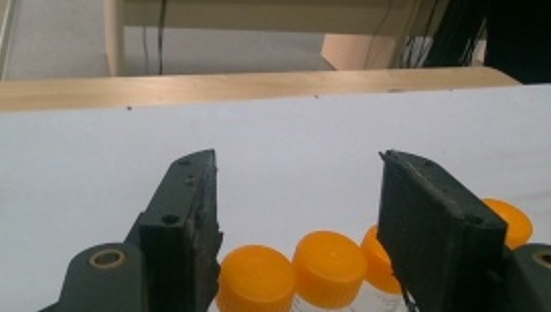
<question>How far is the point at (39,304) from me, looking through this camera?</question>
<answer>0.223 meters, roughly.</answer>
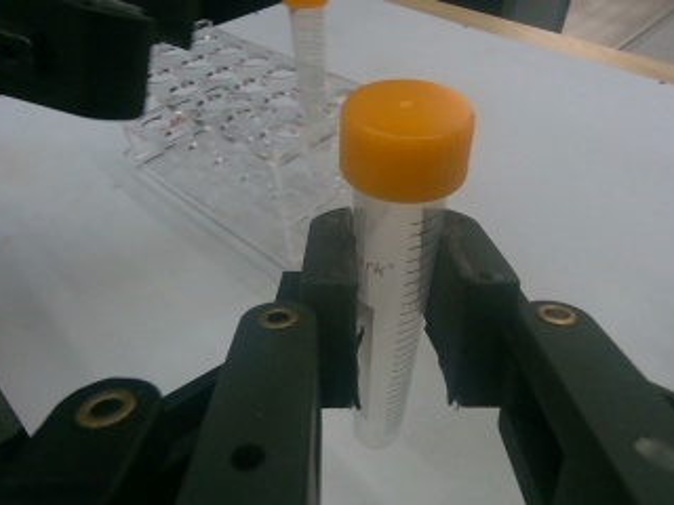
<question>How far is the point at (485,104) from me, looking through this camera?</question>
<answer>0.365 meters, roughly.</answer>
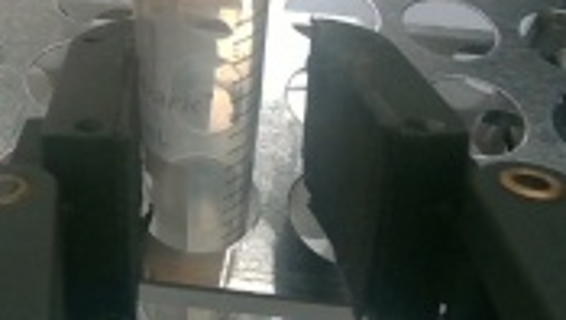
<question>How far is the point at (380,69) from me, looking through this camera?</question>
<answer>0.089 meters, roughly.</answer>
